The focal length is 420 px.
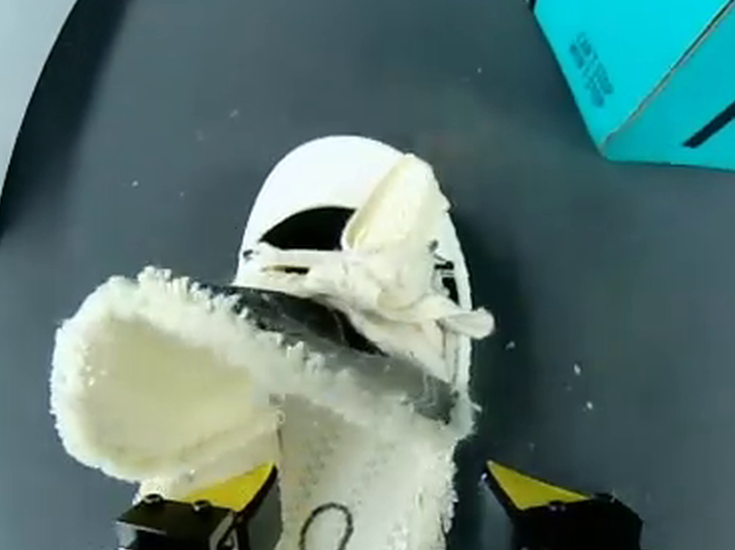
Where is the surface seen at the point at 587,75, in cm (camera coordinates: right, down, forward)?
(12.5, -12.1, 20.5)

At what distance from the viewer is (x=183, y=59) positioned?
24.3cm

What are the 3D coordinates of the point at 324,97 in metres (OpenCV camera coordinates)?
(-0.025, -0.103, 0.229)

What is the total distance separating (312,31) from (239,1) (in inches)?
2.89

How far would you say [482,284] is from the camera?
200mm

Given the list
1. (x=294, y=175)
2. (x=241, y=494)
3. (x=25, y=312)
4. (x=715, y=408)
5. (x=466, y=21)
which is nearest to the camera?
(x=241, y=494)

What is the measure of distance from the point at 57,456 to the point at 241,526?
193 mm

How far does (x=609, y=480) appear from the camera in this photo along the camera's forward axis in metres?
0.17

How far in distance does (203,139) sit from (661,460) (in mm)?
314

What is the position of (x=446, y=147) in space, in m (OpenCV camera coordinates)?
(0.042, -0.069, 0.219)

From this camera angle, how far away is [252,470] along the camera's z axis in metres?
0.11

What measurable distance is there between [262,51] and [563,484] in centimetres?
30.3

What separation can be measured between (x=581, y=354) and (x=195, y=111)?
0.838 ft

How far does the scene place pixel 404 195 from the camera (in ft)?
0.41

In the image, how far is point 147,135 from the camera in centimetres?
22.8

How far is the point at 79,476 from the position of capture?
0.18 metres

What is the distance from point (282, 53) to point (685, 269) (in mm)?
278

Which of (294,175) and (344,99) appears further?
(344,99)

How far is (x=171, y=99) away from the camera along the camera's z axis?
0.768 feet

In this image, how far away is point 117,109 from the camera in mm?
235

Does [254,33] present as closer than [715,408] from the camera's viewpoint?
No

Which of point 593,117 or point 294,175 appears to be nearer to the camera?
point 294,175

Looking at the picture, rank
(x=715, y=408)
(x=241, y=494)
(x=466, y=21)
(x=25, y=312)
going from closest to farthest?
(x=241, y=494) < (x=715, y=408) < (x=25, y=312) < (x=466, y=21)
